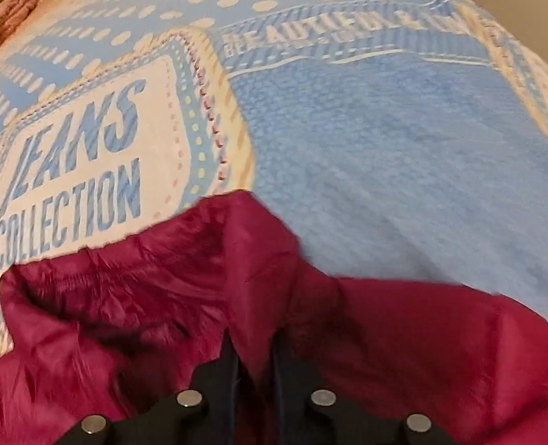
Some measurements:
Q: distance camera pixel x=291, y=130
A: 200 millimeters
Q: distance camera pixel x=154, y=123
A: 224 millimeters
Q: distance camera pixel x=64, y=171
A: 223 millimeters
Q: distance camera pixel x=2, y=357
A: 138 millimeters
